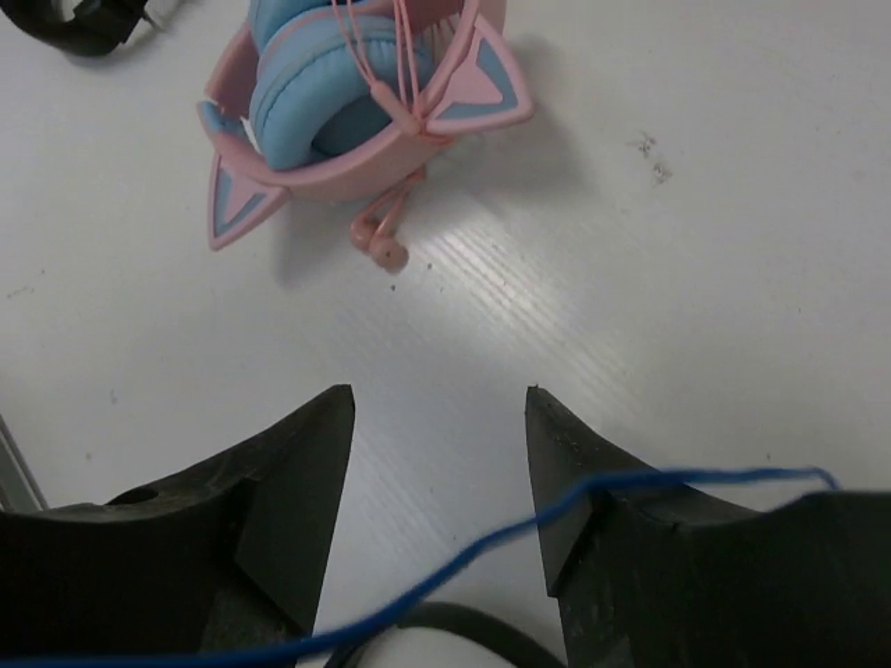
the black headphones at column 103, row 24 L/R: left
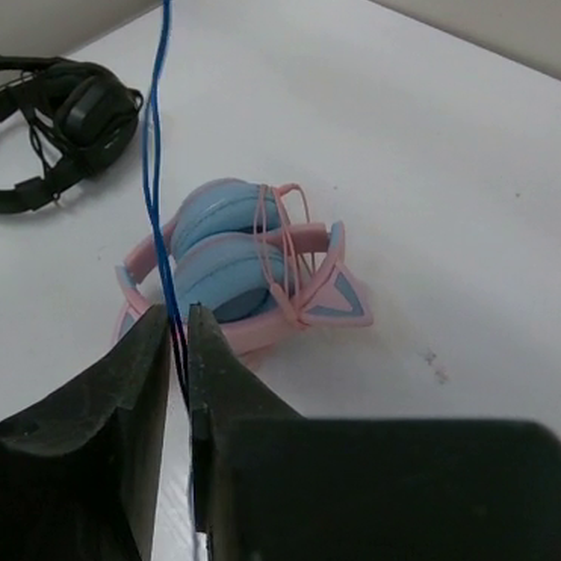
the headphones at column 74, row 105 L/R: left
